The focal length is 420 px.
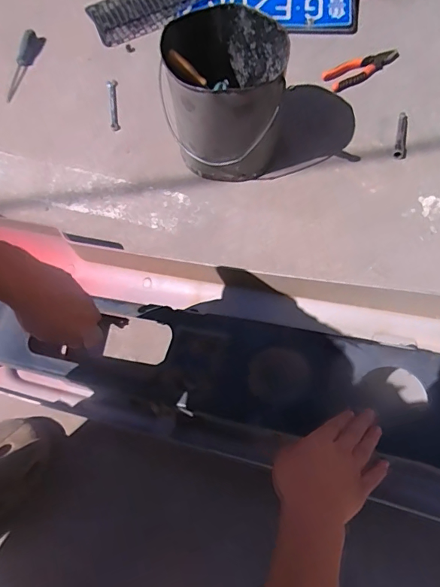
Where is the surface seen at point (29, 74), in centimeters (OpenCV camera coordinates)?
(-46.9, -53.9, 111.6)

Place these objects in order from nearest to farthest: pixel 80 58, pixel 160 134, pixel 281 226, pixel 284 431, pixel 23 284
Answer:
pixel 23 284 < pixel 284 431 < pixel 281 226 < pixel 160 134 < pixel 80 58

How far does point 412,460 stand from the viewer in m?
0.46

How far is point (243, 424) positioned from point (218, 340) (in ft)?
0.40

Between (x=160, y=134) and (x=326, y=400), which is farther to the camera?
(x=160, y=134)

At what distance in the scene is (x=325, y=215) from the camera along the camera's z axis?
853 mm

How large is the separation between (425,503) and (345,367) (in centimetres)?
19.4

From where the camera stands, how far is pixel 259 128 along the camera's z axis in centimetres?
78.3

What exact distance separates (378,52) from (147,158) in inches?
23.54

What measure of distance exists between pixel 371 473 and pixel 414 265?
48.2 cm

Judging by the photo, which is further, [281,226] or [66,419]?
[281,226]

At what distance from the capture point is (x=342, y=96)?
3.257 ft

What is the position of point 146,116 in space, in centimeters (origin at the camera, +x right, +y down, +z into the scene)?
(-16.8, -40.6, 102.0)

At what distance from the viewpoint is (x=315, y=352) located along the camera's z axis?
55.2cm

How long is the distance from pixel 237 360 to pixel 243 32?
0.65 meters

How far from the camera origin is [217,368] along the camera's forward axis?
575 mm

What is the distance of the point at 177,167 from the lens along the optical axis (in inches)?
37.34

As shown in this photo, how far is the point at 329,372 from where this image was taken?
53.4cm

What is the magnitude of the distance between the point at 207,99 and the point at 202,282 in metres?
0.30

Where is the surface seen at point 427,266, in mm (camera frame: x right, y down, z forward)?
(395, -49, 791)

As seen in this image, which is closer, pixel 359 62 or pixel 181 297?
pixel 181 297

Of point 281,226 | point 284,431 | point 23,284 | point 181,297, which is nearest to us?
point 23,284

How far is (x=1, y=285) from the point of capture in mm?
403
